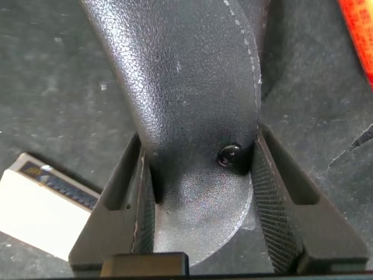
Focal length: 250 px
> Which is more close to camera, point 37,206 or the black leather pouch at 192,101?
The black leather pouch at 192,101.
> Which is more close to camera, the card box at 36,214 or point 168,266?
Point 168,266.
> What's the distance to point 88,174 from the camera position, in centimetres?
16.1cm.
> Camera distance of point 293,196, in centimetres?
8.4cm.
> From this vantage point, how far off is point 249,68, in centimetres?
8.5cm.
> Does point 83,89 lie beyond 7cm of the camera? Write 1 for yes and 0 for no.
1
